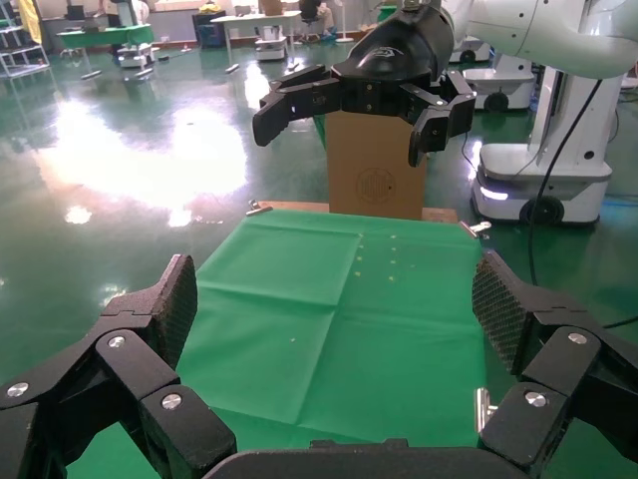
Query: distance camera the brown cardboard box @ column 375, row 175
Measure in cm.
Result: 160.8 centimetres
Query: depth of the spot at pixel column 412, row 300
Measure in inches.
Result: 32.0 inches
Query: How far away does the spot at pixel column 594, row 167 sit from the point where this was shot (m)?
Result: 1.774 metres
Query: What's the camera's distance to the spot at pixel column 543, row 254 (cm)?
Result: 174.4 centimetres
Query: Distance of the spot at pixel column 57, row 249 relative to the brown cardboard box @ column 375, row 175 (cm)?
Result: 159.2 centimetres
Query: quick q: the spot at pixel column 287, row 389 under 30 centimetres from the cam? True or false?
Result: false
